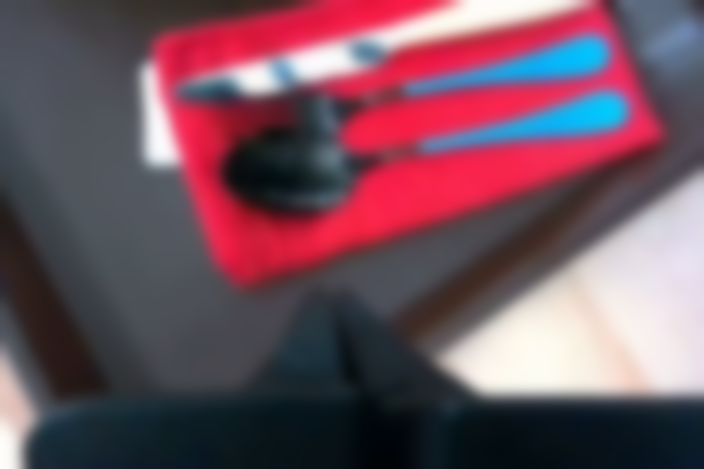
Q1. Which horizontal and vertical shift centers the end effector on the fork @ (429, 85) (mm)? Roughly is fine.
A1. 53 millimetres right and 55 millimetres up.

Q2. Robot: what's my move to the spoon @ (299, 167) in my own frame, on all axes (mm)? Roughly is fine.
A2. 12 millimetres left, 19 millimetres up and 100 millimetres forward.

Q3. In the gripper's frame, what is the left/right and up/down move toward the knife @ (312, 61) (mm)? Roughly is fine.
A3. 5 millimetres left and 66 millimetres up.

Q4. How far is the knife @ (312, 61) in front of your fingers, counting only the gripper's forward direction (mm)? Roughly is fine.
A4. ~127 millimetres.

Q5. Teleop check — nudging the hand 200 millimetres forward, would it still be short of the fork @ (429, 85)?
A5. No.

